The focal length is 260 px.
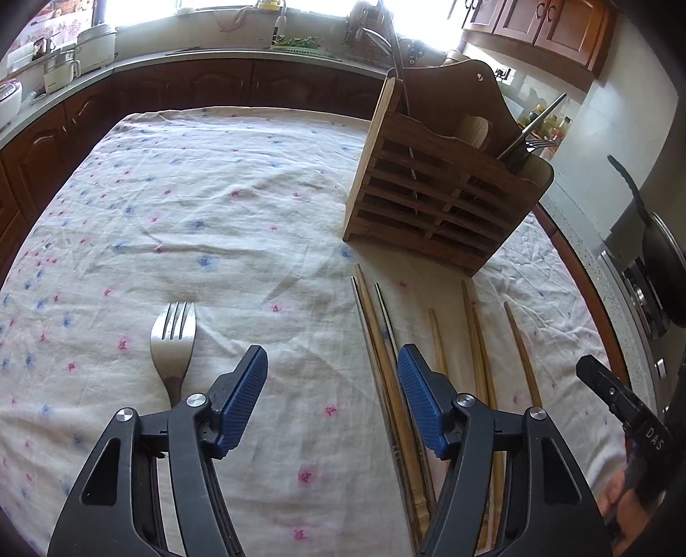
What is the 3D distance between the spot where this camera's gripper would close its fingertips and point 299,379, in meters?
0.03

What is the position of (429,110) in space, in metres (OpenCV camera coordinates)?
(0.082, -0.140, 0.173)

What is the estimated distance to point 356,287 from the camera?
19.6cm

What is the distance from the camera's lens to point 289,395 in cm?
13.9

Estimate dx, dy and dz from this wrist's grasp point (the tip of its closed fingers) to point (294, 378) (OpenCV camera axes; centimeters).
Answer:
(-2.0, 2.2, 1.5)

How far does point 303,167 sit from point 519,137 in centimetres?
23.2

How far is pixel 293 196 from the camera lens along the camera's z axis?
245 millimetres

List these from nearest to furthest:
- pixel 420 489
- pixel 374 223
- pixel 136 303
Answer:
1. pixel 420 489
2. pixel 136 303
3. pixel 374 223

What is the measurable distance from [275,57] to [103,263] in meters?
1.08

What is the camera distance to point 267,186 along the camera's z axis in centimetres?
24.6

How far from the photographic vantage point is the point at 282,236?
0.688ft

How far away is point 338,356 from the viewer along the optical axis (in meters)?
0.16

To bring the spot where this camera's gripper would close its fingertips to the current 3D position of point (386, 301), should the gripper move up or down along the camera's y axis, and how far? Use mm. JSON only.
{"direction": "up", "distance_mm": 20}

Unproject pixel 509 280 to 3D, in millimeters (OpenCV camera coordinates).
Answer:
(206, -1, 254)

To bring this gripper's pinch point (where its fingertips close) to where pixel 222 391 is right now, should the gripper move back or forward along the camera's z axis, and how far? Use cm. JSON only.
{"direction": "back", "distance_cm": 4.9}

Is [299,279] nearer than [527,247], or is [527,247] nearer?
[299,279]

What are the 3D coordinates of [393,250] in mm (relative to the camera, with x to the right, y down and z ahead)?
(57, -28, 232)

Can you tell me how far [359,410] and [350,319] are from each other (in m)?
0.06

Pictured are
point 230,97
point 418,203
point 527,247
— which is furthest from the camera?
point 230,97

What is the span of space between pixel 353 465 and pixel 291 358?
0.07m

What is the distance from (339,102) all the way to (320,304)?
3.705ft

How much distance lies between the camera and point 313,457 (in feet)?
0.39

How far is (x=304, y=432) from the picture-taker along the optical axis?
0.13 metres

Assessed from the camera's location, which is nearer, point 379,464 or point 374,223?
point 379,464

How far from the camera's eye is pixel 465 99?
0.16m

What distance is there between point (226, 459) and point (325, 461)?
5.3cm

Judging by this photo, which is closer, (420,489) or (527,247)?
(420,489)
